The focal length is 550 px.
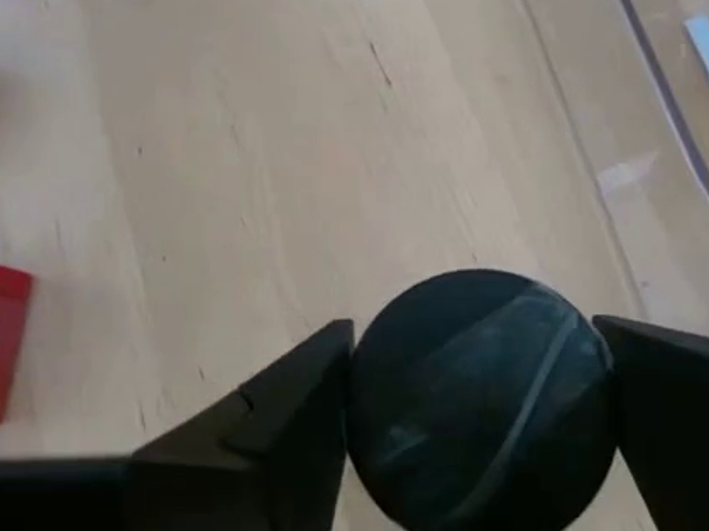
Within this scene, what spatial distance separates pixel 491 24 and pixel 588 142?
0.07m

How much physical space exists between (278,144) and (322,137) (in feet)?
0.06

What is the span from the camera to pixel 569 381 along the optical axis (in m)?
0.09

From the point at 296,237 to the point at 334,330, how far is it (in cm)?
11.5

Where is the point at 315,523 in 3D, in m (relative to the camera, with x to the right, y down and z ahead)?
(-0.005, 0.036, 0.079)

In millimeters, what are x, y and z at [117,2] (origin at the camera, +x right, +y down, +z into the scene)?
(-103, -116, 253)

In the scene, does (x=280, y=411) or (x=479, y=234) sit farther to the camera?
(x=479, y=234)

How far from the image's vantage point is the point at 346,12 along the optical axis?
0.23m

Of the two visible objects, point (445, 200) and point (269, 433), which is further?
point (445, 200)

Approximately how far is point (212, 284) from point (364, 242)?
0.193 feet

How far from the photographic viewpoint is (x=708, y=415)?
6.4 cm

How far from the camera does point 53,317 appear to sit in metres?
0.22

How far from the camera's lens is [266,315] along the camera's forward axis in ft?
0.68

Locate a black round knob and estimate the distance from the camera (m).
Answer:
[479, 406], 0.089 m

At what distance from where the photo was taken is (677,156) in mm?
191

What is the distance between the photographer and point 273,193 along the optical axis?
21.8cm

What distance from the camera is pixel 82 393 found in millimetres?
213

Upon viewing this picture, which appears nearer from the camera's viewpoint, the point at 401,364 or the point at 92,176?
the point at 401,364
